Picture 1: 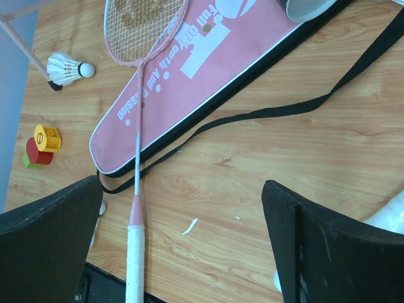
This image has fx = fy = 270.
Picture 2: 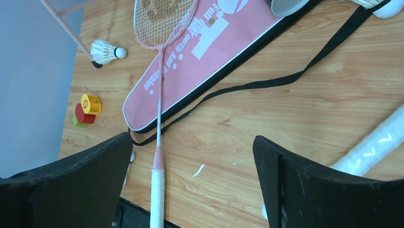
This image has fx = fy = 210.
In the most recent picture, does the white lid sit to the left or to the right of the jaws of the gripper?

right

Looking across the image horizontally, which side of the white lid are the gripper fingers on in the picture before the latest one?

left

